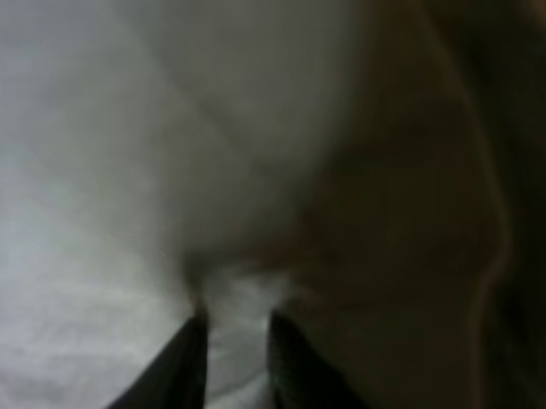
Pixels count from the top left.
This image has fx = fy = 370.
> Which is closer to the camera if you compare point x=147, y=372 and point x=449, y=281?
point x=147, y=372
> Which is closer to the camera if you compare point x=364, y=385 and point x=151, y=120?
point x=151, y=120
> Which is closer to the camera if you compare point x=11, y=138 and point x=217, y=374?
point x=11, y=138
